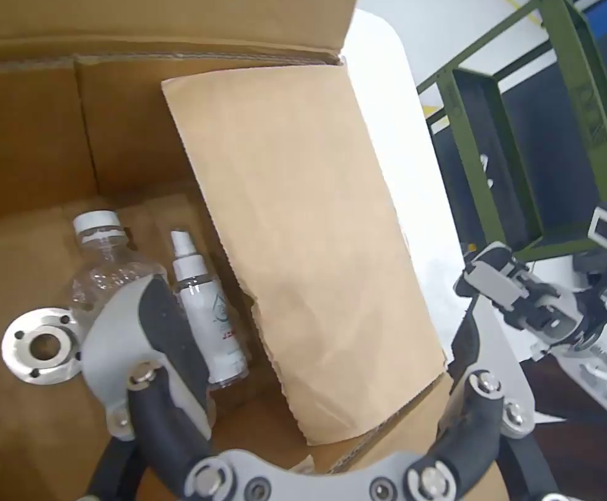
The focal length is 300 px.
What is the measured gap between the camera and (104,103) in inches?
6.52

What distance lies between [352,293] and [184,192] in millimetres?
197

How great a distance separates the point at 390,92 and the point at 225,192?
449mm

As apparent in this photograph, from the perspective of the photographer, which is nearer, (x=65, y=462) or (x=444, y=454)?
(x=444, y=454)

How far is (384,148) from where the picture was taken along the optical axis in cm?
46.7

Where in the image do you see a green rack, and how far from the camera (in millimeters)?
[526,138], 1109 millimeters

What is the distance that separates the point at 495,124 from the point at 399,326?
1251mm

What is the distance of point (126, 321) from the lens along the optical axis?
0.287ft

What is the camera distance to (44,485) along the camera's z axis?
0.617 ft

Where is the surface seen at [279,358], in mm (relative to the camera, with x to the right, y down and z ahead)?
(-14, 61, 163)

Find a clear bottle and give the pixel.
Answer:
[104, 262]

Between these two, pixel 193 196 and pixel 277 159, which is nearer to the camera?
pixel 277 159

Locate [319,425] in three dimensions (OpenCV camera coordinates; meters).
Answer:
(0.009, 0.104, 0.166)

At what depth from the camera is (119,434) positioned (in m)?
0.075

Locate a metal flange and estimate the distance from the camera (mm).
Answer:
(41, 347), 210 mm

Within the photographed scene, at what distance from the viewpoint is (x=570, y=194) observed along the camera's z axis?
3.310ft

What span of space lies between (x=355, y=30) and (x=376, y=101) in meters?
0.118

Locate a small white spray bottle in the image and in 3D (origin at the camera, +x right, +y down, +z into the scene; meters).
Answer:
[209, 311], at (-0.080, 0.052, 0.252)

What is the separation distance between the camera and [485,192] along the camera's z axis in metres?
0.920

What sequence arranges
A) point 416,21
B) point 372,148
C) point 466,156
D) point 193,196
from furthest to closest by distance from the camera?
point 416,21, point 466,156, point 193,196, point 372,148

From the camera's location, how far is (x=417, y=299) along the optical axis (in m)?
0.205
